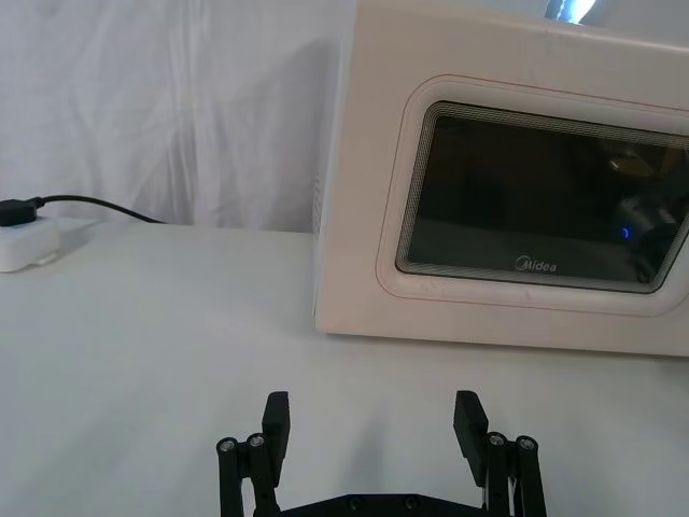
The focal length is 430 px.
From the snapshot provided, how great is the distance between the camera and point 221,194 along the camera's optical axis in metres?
0.595

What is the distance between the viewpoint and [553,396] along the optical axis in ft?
1.086

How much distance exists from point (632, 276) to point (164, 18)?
559 millimetres

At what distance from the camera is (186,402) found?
0.935 feet

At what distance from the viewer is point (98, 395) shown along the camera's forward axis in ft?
0.917

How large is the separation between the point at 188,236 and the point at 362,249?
0.281m

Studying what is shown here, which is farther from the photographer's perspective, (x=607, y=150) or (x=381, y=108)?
(x=607, y=150)

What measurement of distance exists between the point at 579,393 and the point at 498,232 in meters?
0.148

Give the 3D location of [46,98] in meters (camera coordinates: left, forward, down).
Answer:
(0.364, 0.510, -0.194)

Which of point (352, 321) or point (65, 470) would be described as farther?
point (352, 321)

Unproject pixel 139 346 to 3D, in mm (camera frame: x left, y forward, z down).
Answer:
(161, 327, 67)

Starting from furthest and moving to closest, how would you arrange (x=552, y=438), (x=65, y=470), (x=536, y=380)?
(x=536, y=380) → (x=552, y=438) → (x=65, y=470)

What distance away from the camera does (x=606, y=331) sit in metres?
0.368

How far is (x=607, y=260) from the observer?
1.123 feet

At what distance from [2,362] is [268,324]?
0.619 ft

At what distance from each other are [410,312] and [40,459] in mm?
253

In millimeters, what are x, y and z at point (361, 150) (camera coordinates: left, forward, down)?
(-8, 277, -70)

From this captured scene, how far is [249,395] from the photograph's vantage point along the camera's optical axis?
29.8cm

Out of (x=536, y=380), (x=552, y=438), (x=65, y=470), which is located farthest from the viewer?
(x=536, y=380)

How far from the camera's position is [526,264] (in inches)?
13.22

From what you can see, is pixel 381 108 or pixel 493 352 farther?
pixel 493 352

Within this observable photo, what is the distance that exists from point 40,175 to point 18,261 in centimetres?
21.1

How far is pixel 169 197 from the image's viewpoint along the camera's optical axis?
586 mm
